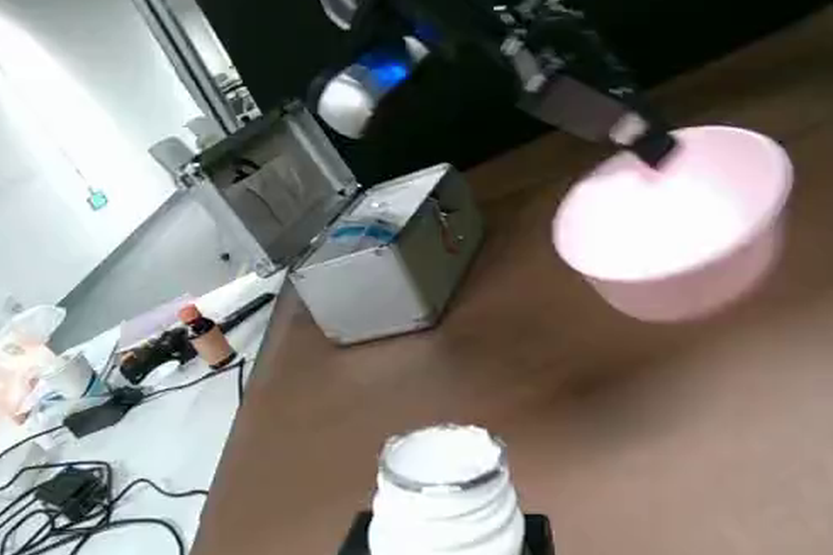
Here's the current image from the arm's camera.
Question: Determine whether the box near (387, 265) is wider than 13 cm. Answer yes or no.
Answer: yes

Question: Of the two, the bottle near (206, 336) and the box near (387, 265), which is closest to the camera?
Answer: the box

